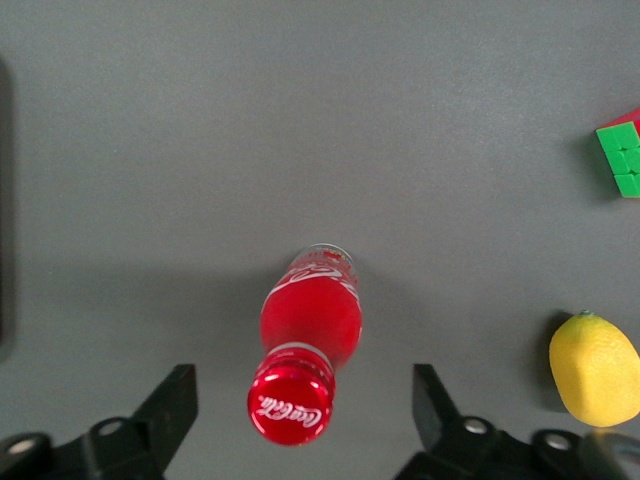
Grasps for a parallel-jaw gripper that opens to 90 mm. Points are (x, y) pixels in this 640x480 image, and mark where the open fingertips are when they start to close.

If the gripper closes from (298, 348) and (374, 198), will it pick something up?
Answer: No

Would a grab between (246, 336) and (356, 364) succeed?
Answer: Yes

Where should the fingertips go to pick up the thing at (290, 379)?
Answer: [[234, 353], [360, 379]]

